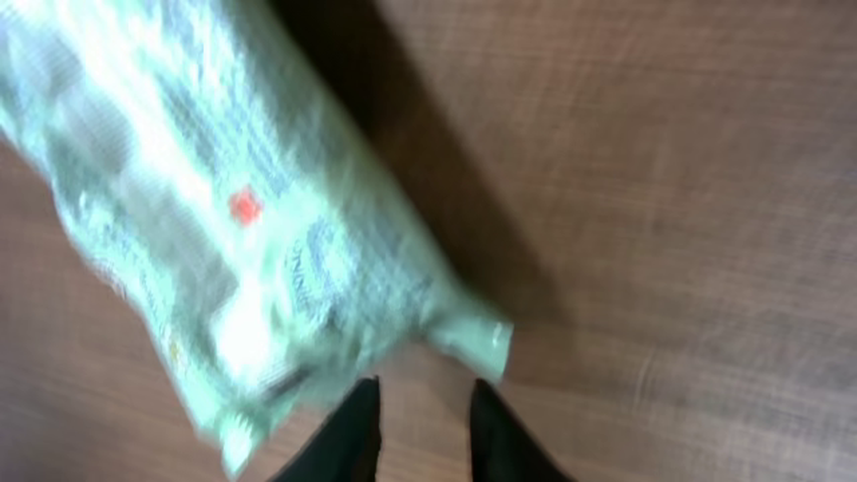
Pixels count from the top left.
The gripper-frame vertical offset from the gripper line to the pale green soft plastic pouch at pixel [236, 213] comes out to 5 centimeters up.
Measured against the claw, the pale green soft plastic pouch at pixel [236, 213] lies left.
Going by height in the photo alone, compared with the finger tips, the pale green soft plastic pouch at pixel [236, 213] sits higher.
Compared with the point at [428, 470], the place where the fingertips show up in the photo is higher.
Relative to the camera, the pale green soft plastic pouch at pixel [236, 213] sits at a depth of 7 centimeters.
